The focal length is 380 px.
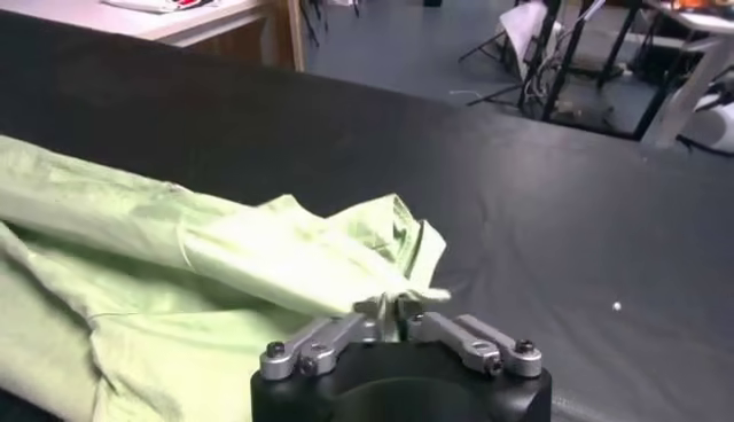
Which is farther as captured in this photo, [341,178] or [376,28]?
[376,28]

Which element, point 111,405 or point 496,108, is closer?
point 111,405

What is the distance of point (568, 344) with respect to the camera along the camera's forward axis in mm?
277

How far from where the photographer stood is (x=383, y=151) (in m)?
0.467

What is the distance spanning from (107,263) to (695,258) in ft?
1.678

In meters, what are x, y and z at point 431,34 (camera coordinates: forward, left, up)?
(3.681, -0.617, 1.786)

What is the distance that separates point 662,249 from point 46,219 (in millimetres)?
542

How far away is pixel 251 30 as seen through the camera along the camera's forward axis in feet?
3.950

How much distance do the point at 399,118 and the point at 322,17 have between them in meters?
3.872

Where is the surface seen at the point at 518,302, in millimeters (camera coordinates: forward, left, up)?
(305, -122, -69)

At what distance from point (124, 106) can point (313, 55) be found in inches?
109.80

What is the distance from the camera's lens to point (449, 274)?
32.4 cm

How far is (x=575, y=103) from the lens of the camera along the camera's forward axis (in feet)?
8.568

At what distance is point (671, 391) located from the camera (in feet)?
0.833

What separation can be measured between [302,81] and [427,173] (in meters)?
0.301

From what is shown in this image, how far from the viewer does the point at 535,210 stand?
0.396m

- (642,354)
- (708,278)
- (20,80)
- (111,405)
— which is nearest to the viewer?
(111,405)

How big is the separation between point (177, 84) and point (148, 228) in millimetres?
397

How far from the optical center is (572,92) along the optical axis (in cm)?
275.2

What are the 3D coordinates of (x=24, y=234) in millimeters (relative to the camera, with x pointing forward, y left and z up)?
(308, 283, -14)

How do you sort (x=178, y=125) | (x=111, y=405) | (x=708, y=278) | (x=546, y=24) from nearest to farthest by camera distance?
(x=111, y=405) → (x=708, y=278) → (x=178, y=125) → (x=546, y=24)

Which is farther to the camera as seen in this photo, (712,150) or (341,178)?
(712,150)

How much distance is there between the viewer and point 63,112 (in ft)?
1.628
